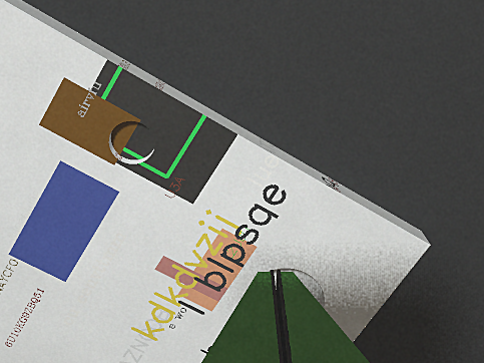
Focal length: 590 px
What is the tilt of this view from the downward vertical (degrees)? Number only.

23

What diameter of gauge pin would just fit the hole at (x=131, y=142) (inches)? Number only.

0.6

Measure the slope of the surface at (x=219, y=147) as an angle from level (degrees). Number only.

0

